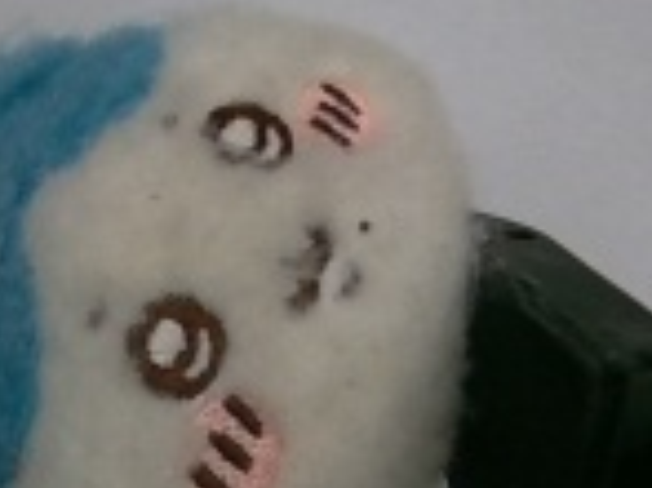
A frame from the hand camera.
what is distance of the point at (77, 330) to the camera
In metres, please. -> 0.076 m or so.
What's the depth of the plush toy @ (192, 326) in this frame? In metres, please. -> I'd say 0.078 m.
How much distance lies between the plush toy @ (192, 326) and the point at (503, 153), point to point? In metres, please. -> It's about 0.070 m.
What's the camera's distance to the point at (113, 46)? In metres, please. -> It's about 0.082 m away.
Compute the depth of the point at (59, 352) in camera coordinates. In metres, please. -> About 0.075 m.
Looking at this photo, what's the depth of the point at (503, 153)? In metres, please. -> 0.138 m.
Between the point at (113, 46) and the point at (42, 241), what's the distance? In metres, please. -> I'd say 0.020 m.
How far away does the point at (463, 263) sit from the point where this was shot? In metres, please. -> Roughly 0.084 m.
